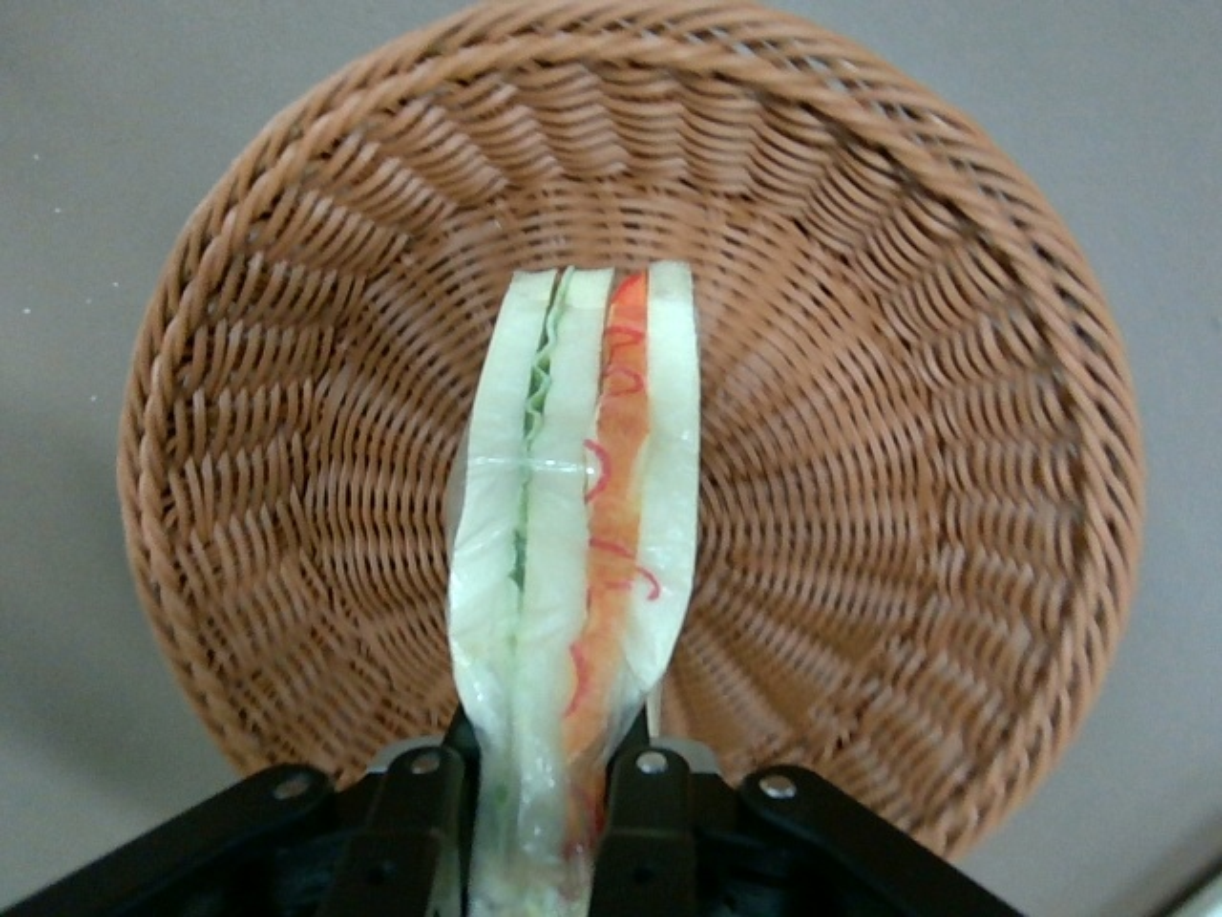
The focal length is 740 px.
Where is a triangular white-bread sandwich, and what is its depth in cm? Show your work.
Position in the image: (575, 539)
Opposite edges: (451, 583), (690, 592)
Span in the image = √((690 - 451)² + (592 - 583)²) = 239 px
True span ≈ 4.6 cm
Depth = focal length · true span / span in the image = 740 · 4.6 / 239 = 14.2 cm
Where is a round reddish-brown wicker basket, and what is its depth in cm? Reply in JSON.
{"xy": [923, 469], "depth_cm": 24.2}
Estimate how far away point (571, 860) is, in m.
0.126
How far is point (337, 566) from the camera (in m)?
0.266
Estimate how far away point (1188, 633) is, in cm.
26.6
